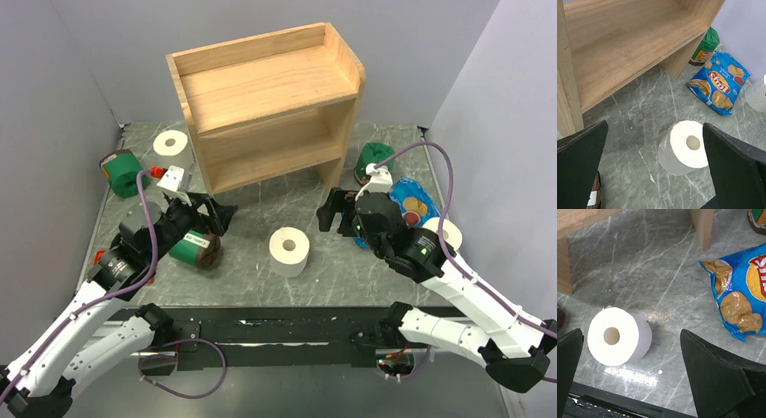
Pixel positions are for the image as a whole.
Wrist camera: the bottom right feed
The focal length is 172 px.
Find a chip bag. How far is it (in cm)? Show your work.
Pixel: (743, 291)
Edges: (736, 252), (760, 334)
Apparent span = sqrt((760 - 736)^2 + (334 - 252)^2) = 85 px
Real span ≈ 16.9 cm
Depth = focal length * real span / apparent span = 172 * 16.9 / 85 = 34.2 cm
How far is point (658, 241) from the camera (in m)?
0.443
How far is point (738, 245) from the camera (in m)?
0.378
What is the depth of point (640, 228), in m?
0.468
